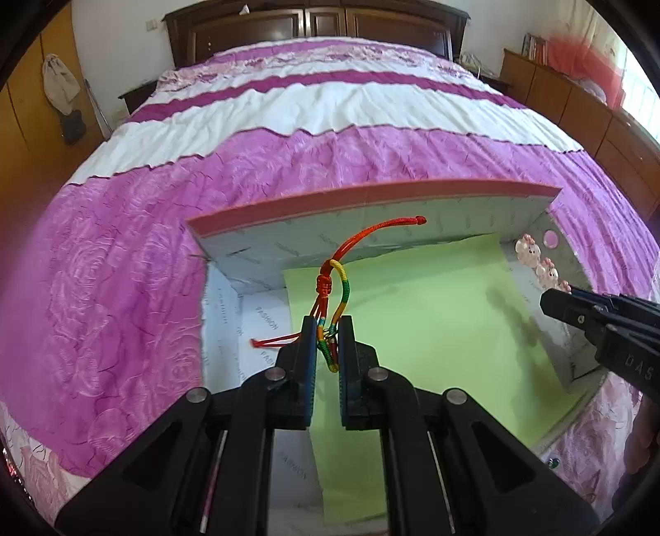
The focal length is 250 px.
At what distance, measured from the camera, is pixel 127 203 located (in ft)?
0.839

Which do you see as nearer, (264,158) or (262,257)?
(262,257)

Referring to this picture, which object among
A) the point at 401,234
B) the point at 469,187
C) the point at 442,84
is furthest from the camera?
the point at 442,84

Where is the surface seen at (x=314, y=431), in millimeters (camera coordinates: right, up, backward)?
(-7, -101, -128)

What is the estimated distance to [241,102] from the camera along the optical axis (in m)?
0.423

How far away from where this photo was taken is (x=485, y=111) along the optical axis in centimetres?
47.4

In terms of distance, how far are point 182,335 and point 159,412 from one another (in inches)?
2.38

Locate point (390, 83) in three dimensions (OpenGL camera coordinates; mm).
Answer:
(172, 472, -528)

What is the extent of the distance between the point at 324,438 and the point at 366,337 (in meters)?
0.073

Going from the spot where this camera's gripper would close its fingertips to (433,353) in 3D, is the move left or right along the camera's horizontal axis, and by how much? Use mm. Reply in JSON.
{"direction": "right", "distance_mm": 74}

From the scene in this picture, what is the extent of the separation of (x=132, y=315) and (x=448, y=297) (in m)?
0.252

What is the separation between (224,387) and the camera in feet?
0.391

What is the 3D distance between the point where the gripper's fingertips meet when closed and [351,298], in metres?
0.051

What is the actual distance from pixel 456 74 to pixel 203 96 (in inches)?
41.99

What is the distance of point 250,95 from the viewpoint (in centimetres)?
44.8

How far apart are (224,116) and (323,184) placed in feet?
0.990

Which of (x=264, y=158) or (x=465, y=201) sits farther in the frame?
(x=264, y=158)

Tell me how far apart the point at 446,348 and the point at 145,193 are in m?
0.375

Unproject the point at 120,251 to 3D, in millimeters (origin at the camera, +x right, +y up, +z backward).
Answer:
(-207, 12, -194)

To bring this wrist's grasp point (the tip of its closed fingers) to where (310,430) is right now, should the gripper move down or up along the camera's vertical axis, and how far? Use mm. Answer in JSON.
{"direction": "down", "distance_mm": 66}

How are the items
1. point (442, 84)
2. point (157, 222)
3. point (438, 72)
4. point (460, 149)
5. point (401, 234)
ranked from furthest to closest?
1. point (438, 72)
2. point (442, 84)
3. point (460, 149)
4. point (157, 222)
5. point (401, 234)

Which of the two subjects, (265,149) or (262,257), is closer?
(262,257)

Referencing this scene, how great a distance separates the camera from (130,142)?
37.8cm

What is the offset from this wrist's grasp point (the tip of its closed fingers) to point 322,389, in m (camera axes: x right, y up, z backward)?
(-0.002, -0.044, -0.014)

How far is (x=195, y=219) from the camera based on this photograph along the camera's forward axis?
0.112 m

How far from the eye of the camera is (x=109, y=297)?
0.520 ft

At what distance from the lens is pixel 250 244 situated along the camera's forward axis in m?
0.140
